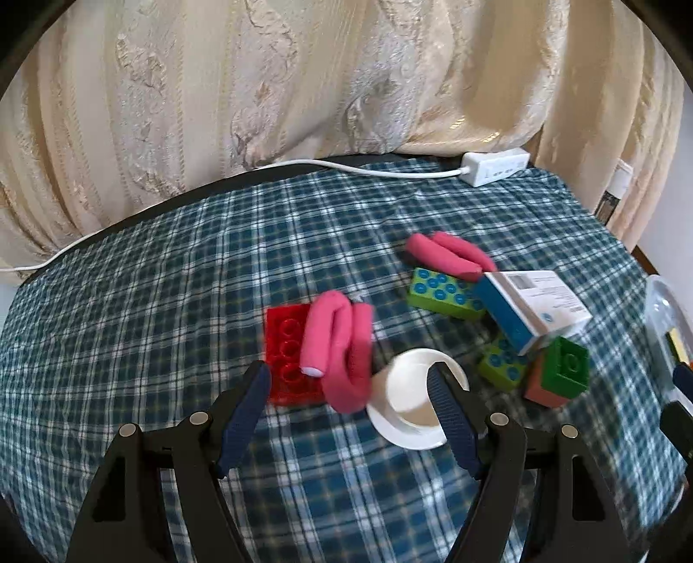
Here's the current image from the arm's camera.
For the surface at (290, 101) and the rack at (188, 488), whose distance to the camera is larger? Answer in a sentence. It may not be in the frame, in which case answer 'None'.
None
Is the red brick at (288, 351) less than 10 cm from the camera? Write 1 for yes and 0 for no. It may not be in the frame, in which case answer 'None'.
0
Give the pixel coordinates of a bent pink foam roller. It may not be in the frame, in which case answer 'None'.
(338, 347)
